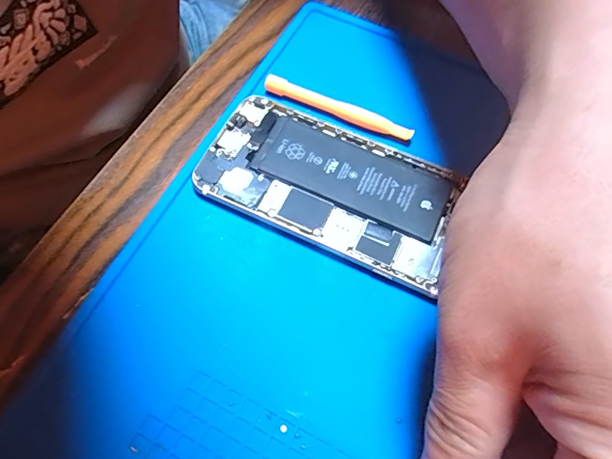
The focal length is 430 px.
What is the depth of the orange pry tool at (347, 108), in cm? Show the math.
Opposite edges: (264, 80), (412, 137)
True size across the line of sight: about 8.4 cm
Size in the image = sqrt((412 - 264)^2 + (137 - 80)^2) = 159 px
Distance = focal length * true size / size in the image = 430 * 8.4 / 159 = 22.7 cm
